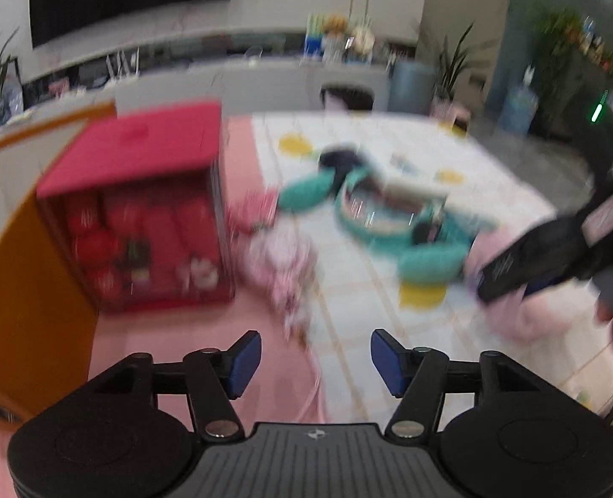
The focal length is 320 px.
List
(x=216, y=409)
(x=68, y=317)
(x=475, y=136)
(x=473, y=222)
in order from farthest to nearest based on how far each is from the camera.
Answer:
(x=475, y=136), (x=473, y=222), (x=68, y=317), (x=216, y=409)

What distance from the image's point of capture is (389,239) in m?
0.27

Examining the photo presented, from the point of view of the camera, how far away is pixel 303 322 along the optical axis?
221mm

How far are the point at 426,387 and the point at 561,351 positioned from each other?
0.23 meters

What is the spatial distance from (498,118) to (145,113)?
2635mm

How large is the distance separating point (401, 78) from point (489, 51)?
3.389 feet

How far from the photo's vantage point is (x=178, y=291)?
214 millimetres

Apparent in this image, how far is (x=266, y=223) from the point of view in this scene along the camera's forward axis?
0.924ft

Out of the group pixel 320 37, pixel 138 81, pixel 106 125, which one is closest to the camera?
pixel 106 125

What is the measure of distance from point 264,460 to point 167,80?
1.68 m

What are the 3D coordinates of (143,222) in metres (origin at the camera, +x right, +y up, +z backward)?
(-0.100, 0.017, -0.177)

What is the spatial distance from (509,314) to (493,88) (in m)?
2.47

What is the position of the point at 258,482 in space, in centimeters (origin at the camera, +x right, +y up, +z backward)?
(-0.9, -4.1, -4.5)

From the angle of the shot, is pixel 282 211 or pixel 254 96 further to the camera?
pixel 254 96

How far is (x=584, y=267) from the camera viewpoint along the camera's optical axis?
0.14 m

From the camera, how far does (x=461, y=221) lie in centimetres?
26.8

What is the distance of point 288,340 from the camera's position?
8.21 inches

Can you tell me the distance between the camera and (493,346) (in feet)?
0.68

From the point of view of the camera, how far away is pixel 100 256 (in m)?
0.18

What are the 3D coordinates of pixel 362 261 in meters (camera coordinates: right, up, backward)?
(0.047, -0.010, -0.267)

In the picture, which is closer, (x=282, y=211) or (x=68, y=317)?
(x=68, y=317)

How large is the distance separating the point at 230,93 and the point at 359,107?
65.6 centimetres
